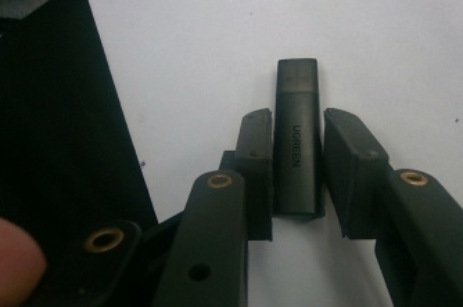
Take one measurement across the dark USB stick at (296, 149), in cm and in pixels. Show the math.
True span ≈ 5.7 cm
Edge pixels: (295, 58), (298, 216)
Span in pixels = √((298 - 295)² + (216 - 58)²) = 158 px
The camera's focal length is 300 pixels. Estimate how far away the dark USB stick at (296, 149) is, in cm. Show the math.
Depth = focal length × true span / span in pixels = 300 × 5.7 / 158 = 10.8 cm
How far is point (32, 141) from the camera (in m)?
0.207
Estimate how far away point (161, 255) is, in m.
0.069
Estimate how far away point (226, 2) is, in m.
0.143
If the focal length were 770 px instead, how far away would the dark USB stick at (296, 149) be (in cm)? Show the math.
Depth = focal length × true span / span in pixels = 770 × 5.7 / 158 = 27.8 cm
